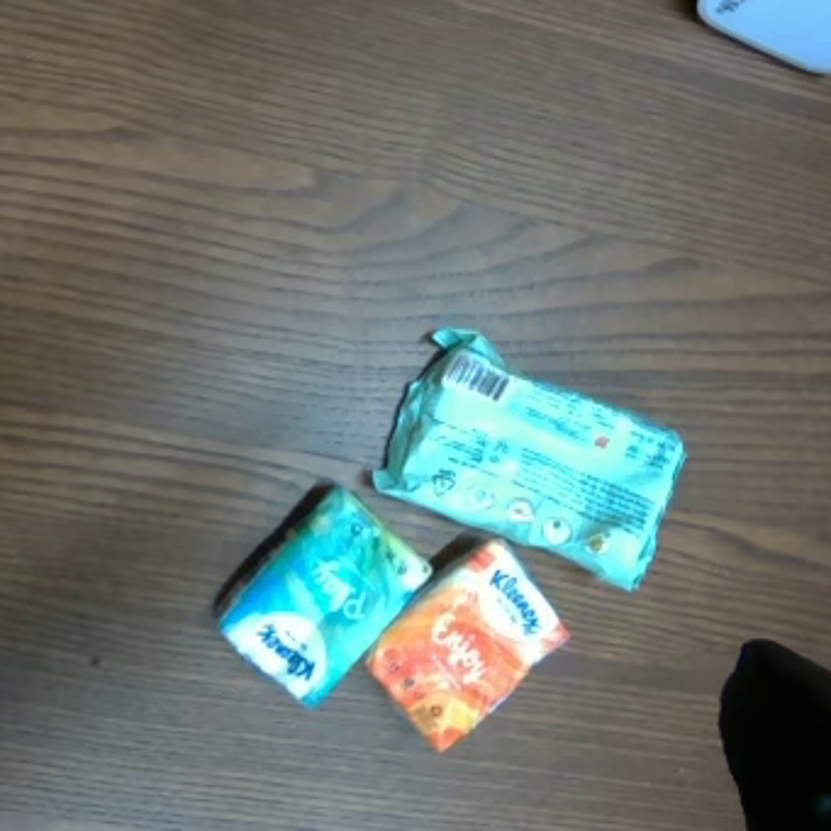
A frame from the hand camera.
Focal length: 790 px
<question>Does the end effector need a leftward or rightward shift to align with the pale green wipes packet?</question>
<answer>Right.</answer>
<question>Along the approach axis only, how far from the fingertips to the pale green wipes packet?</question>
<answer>8 in.</answer>
